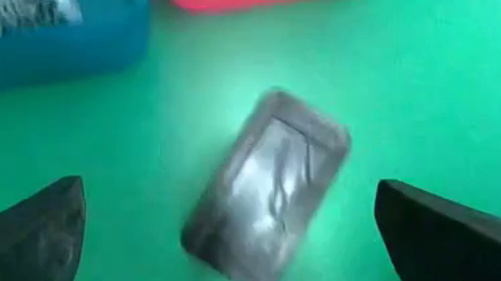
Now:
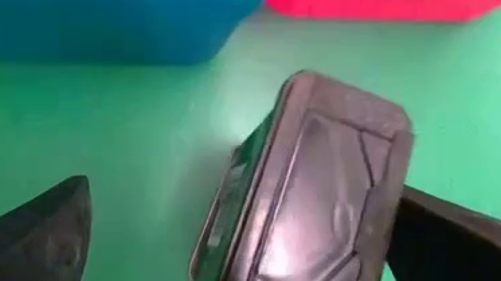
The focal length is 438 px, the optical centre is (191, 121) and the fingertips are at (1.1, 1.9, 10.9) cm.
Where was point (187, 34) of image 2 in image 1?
[109, 48]
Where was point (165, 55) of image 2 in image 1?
[98, 67]
